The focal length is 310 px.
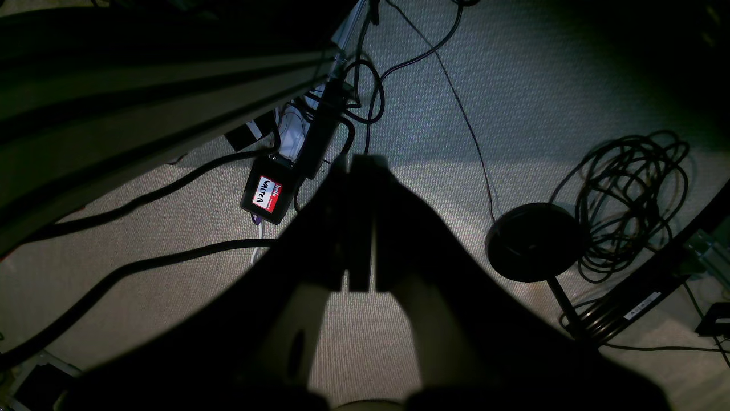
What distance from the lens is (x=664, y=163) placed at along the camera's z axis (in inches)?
19.86

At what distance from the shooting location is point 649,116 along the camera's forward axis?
0.472 m

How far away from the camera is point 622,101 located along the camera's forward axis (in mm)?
464

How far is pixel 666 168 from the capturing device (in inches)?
20.00

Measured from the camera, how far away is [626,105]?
0.467m

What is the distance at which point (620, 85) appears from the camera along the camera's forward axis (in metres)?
0.454

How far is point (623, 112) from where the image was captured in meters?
0.472

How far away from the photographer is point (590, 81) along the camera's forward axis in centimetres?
45.5

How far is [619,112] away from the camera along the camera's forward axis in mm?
473
